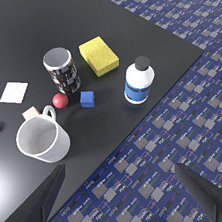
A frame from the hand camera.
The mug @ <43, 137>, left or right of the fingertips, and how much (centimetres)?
16 centimetres left
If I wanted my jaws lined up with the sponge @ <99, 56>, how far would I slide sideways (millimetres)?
21 millimetres left
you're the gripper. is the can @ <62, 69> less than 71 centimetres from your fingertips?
Yes
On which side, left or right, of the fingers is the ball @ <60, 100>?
Left
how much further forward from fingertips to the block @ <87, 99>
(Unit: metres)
0.33 metres
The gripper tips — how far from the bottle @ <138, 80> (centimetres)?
28 centimetres
